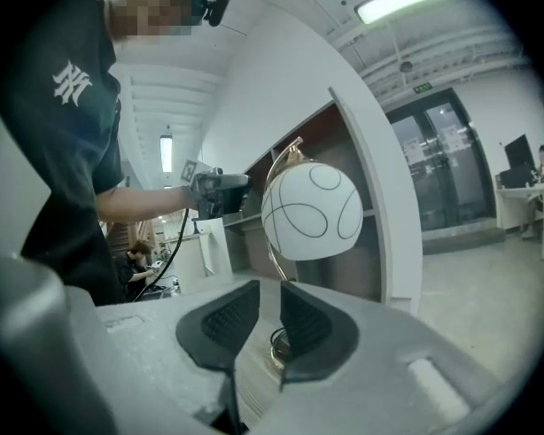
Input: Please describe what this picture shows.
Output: A wrist or gripper camera view shows two black jaws in front of a white, line-patterned globe lamp beside an open shelf, with a person in a black T-shirt standing at the left of an office-like room.
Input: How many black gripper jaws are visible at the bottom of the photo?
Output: Two jaws
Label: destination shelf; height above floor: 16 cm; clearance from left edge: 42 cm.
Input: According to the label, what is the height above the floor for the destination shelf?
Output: 16 cm
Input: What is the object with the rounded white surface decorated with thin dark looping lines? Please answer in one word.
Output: Lamp
Input: What's the range from the camera to pixel (338, 128)?
Output: About 0.348 m.
Input: Looking at this photo, what's the depth of the white globe shade located at (311, 210)?
Output: I'd estimate 0.122 m.
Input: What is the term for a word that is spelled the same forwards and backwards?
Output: Such a word is called a palindrome.
Input: Check: pixel (210, 200) nearer than 0.4 m to camera? (yes/no)
Output: yes
